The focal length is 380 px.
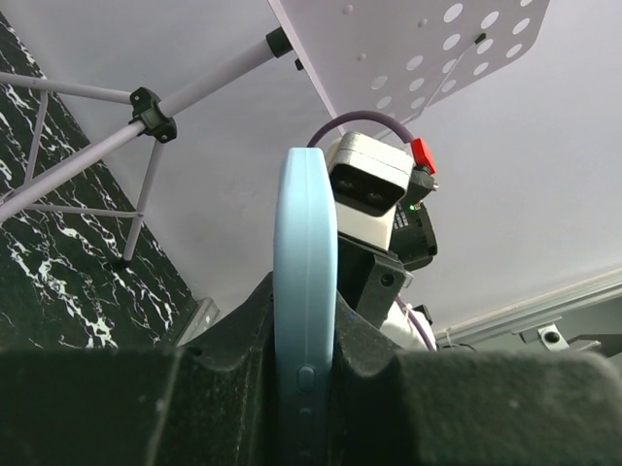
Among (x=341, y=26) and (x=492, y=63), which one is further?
(x=492, y=63)

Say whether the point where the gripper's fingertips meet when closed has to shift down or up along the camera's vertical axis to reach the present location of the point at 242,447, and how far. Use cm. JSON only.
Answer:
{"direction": "down", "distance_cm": 1.6}

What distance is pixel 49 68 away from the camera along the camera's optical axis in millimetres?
675

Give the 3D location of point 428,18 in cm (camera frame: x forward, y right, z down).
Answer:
(36.3, 12.0, -21.0)

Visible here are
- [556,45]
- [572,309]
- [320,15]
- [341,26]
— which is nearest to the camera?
[320,15]

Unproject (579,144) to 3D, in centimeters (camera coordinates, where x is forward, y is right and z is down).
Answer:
(64.7, 47.5, -15.9)

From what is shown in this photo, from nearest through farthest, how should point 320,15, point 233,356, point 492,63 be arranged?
point 233,356 → point 320,15 → point 492,63

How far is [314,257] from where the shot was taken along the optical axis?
8.1 centimetres

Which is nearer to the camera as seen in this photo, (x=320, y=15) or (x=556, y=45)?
(x=320, y=15)

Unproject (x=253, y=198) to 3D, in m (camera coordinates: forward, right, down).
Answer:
(0.741, -0.098, -0.073)

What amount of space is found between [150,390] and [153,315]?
70.1cm

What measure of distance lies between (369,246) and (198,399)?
197 mm

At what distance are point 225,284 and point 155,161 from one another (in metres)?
0.42

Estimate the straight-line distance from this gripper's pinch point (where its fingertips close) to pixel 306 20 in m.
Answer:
0.24

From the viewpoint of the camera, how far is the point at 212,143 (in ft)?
2.29

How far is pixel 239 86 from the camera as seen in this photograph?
653 millimetres

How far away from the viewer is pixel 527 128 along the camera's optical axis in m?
0.64

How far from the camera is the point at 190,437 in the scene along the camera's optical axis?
0.04m

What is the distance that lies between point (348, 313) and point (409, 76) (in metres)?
0.41

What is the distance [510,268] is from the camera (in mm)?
767

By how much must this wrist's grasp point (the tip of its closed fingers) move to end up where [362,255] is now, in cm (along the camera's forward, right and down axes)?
(7.5, 3.7, -0.7)

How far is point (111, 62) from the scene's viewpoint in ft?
2.20

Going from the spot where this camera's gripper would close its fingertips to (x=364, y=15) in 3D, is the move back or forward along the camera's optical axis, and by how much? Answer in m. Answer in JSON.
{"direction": "forward", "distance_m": 0.181}

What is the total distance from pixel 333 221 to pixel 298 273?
0.01 m

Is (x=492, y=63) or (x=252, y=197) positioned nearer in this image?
(x=492, y=63)

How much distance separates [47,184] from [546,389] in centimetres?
43.0

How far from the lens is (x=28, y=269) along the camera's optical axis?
490 millimetres
